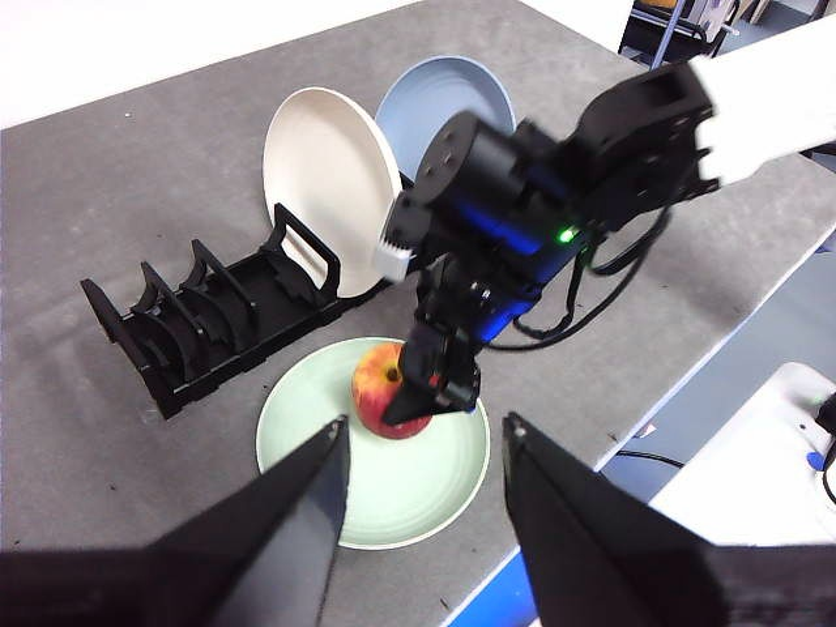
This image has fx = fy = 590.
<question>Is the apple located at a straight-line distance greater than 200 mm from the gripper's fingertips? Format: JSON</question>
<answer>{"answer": true}</answer>
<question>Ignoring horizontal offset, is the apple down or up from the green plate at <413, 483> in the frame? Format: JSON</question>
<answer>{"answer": "up"}</answer>
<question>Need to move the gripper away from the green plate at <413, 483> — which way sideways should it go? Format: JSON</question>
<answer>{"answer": "right"}</answer>
